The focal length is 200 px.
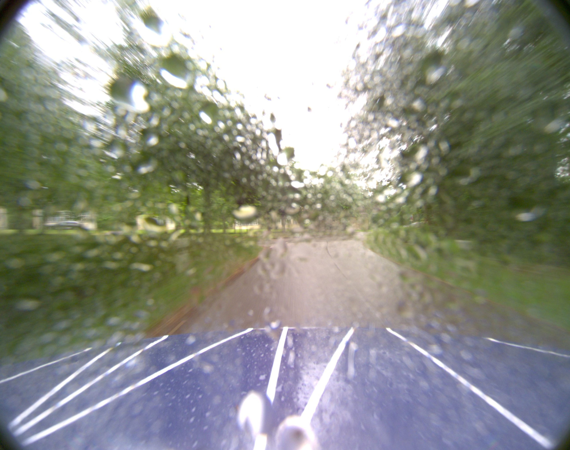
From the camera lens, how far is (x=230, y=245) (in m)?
11.3

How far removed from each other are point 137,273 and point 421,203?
2002cm

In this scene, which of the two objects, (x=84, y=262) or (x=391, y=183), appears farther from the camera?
(x=391, y=183)

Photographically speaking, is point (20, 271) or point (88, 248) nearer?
point (20, 271)

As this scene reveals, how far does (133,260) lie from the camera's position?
20.3 ft

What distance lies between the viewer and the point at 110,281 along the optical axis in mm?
5079

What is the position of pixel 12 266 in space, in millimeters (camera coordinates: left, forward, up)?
(5065, 3703, -720)

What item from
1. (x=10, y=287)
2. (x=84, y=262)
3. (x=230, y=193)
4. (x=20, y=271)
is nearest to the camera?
(x=10, y=287)

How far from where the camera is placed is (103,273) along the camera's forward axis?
5111mm

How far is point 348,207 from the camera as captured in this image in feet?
143

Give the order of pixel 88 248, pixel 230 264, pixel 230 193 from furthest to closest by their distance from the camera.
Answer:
pixel 230 193
pixel 230 264
pixel 88 248

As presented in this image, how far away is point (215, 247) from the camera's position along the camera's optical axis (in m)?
10.2

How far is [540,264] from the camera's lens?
698 cm

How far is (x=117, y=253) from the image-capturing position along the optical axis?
636cm

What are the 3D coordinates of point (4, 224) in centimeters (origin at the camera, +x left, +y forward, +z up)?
(4535, 3222, 37)

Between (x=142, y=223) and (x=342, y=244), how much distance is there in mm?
44618

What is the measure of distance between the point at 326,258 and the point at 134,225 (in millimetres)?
48237

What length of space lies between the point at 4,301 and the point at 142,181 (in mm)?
8868

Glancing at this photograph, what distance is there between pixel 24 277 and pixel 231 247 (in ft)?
24.1

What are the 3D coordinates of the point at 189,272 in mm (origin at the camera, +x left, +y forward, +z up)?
(3064, 6335, -1432)

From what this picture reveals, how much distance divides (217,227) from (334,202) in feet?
98.3

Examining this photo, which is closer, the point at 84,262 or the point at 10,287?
the point at 10,287

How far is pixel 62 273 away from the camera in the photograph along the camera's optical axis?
3.80 metres
